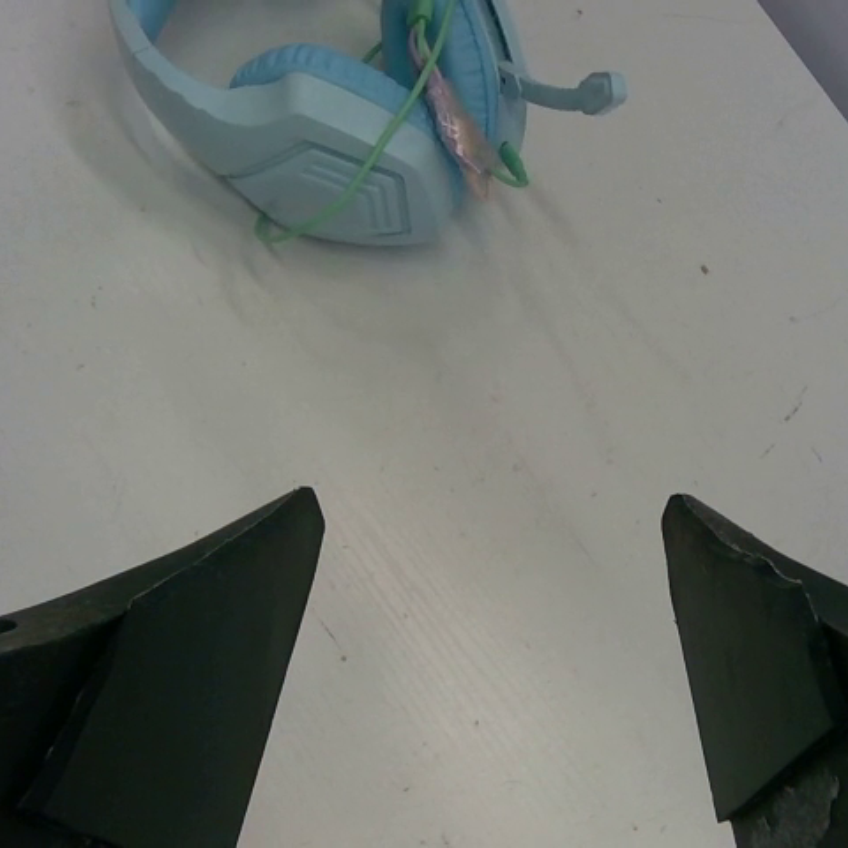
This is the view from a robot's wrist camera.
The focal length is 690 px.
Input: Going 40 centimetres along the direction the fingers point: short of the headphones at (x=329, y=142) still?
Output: No
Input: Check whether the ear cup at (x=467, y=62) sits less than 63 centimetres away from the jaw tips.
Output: Yes
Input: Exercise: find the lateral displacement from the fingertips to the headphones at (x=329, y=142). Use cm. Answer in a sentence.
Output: It comes to 8.0 centimetres to the left.
